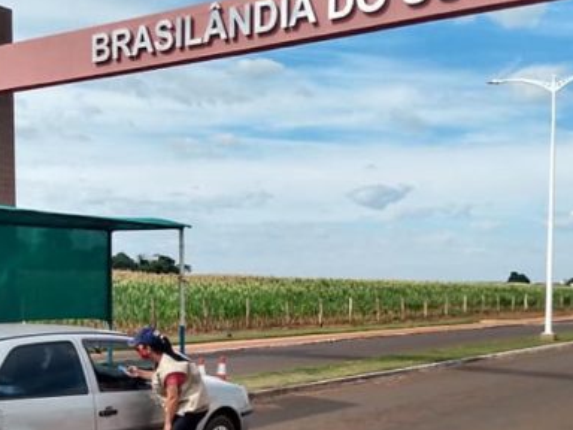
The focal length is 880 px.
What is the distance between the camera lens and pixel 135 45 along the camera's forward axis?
14.6 meters

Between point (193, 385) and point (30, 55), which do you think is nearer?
point (193, 385)

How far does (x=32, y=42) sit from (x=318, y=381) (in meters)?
7.79

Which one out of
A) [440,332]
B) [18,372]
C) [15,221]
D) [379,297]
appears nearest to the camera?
[18,372]

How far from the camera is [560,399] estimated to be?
1457 cm

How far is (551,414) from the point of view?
42.4 feet

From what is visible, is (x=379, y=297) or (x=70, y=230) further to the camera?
(x=379, y=297)

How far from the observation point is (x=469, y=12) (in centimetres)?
1272

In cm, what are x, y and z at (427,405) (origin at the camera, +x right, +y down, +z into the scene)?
(215, 292, 1347)

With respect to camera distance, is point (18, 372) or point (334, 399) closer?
point (18, 372)

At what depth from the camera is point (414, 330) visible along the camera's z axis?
123ft

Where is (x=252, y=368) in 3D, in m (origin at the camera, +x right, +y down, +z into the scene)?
(-0.71, 3.23, 18.33)

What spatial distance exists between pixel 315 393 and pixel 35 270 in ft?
16.8

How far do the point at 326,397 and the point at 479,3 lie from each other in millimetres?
6359

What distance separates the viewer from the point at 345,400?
1372cm

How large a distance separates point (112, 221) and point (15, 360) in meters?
6.48

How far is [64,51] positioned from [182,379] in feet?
30.9

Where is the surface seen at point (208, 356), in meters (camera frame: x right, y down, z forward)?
(-1.93, 3.48, 21.35)

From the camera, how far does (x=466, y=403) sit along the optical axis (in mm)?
13707

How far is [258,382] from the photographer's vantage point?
14720 millimetres

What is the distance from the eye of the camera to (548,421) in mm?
12203

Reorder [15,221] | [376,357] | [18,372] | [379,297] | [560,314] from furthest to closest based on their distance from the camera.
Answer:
1. [560,314]
2. [379,297]
3. [376,357]
4. [15,221]
5. [18,372]

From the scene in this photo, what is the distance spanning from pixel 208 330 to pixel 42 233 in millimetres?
23215
